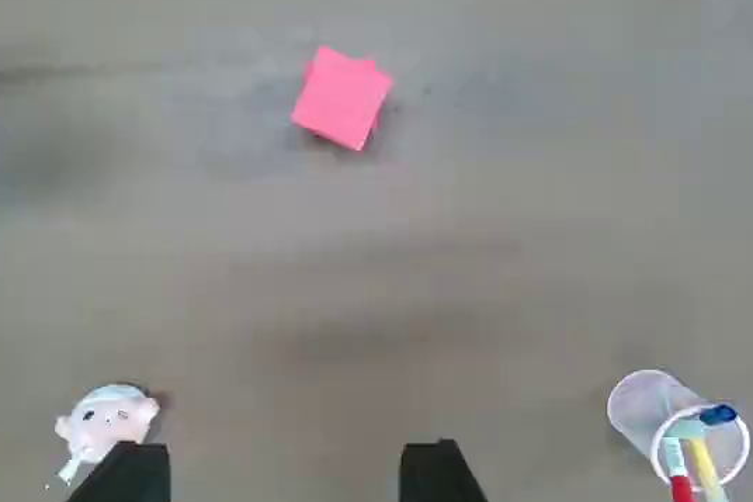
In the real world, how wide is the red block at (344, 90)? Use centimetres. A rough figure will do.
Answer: 6
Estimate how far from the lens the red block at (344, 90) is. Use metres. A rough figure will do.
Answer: 0.42
